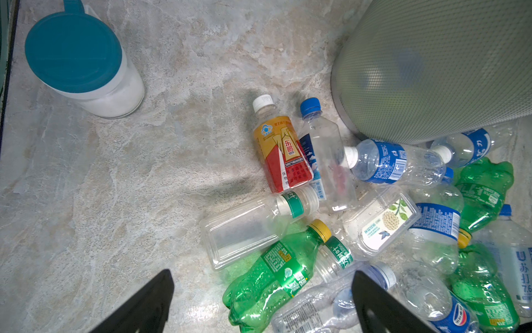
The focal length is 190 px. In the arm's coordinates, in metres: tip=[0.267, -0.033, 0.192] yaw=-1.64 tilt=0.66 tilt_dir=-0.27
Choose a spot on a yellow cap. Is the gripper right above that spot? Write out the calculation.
Yellow cap: at (318, 226)
Where the gripper would land: (244, 238)
Error right in the image ≈ 0.105 m
Error up in the image ≈ 0.009 m
Image right, in the arm's axes = (cos(yaw), sin(yaw)) = (cos(-1.64), sin(-1.64)) = (-0.069, -0.998)
Image up, in the arm's axes = (-sin(yaw), cos(yaw)) = (0.998, -0.069)
Move = error right × image right + error up × image up = 0.105 × (-0.069, -0.998) + 0.009 × (0.998, -0.069) = (0.002, -0.105) m
Goal = tip + move = (0.267, -0.033) + (0.002, -0.105) = (0.269, -0.138) m
Distance to move = √(0.002² + (-0.105)²) = 0.105 m
Lined up (within 0.02 m)? 0.105 ≥ 0.02, so no
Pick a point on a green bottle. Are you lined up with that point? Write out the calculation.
Green bottle: at (261, 290)
Where the gripper would land: (244, 238)
Error right in the image ≈ 0.022 m
Error up in the image ≈ -0.057 m
Image right, in the arm's axes = (cos(yaw), sin(yaw)) = (cos(-1.64), sin(-1.64)) = (-0.069, -0.998)
Image up, in the arm's axes = (-sin(yaw), cos(yaw)) = (0.998, -0.069)
Move = error right × image right + error up × image up = 0.022 × (-0.069, -0.998) + (-0.057) × (0.998, -0.069) = (-0.058, -0.018) m
Goal = tip + move = (0.267, -0.033) + (-0.058, -0.018) = (0.209, -0.051) m
Distance to move = √((-0.058)² + (-0.018)²) = 0.061 m
Lined up (within 0.02 m)? 0.061 ≥ 0.02, so no
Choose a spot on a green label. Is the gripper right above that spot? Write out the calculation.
Green label: at (291, 275)
Where the gripper would land: (244, 238)
Error right in the image ≈ 0.057 m
Error up in the image ≈ -0.041 m
Image right, in the arm's axes = (cos(yaw), sin(yaw)) = (cos(-1.64), sin(-1.64)) = (-0.069, -0.998)
Image up, in the arm's axes = (-sin(yaw), cos(yaw)) = (0.998, -0.069)
Move = error right × image right + error up × image up = 0.057 × (-0.069, -0.998) + (-0.041) × (0.998, -0.069) = (-0.045, -0.054) m
Goal = tip + move = (0.267, -0.033) + (-0.045, -0.054) = (0.222, -0.087) m
Distance to move = √((-0.045)² + (-0.054)²) = 0.070 m
Lined up (within 0.02 m)? 0.070 ≥ 0.02, so no
